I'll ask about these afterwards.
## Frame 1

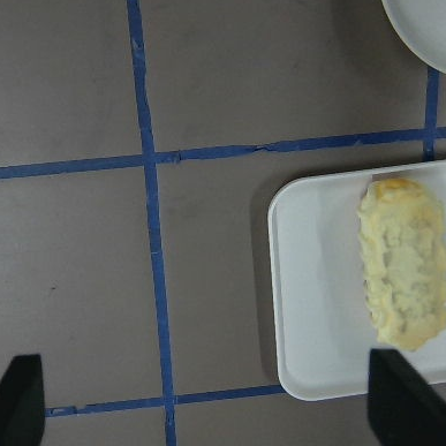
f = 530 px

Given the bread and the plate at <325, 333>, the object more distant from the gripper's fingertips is the plate.
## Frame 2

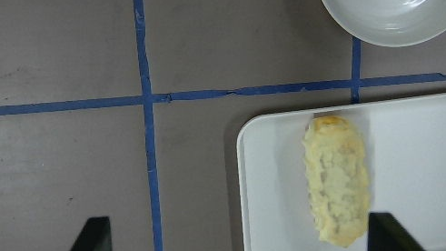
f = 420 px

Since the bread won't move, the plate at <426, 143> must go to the left in the image to meet it.
